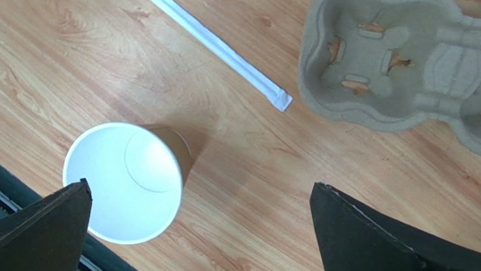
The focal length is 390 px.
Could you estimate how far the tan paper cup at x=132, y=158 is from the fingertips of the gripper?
About 0.221 meters straight-line.
